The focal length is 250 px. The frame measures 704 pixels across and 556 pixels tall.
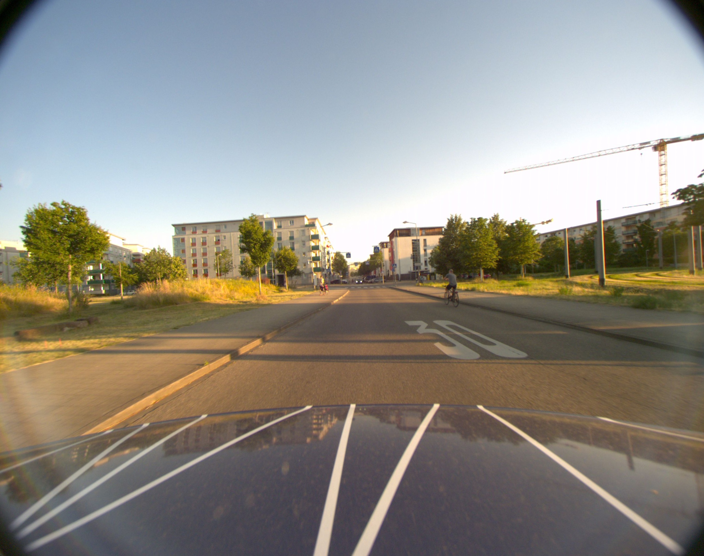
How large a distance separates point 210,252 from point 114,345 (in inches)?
2681

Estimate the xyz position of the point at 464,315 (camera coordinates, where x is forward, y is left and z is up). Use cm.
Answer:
(984, -441, -138)

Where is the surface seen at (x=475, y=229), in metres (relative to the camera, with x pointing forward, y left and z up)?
(30.36, -14.96, 6.29)

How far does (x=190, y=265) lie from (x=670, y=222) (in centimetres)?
12572

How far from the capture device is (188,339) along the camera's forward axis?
6.76 meters

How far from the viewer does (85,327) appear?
8.83m

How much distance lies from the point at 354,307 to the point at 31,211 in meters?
15.9

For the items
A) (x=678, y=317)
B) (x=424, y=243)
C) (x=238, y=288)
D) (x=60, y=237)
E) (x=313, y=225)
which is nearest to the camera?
(x=678, y=317)

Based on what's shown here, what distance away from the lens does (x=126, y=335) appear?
7.52m

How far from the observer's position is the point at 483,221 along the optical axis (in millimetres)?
29485

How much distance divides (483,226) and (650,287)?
15672 millimetres

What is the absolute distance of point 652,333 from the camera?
5.71 meters

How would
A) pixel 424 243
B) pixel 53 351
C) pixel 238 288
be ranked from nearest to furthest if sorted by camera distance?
pixel 53 351
pixel 238 288
pixel 424 243

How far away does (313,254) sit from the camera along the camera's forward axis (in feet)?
215

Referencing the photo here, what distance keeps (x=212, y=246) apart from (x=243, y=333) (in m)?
68.4

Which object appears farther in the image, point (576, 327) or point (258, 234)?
point (258, 234)

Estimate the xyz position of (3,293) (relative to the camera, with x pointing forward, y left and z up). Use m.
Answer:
(14.40, 20.35, -0.74)

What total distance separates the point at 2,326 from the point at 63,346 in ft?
31.7

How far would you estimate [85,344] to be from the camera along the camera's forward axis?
669 centimetres

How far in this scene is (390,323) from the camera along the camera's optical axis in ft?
27.6

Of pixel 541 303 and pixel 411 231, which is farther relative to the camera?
pixel 411 231

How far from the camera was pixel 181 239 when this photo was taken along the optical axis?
65872mm
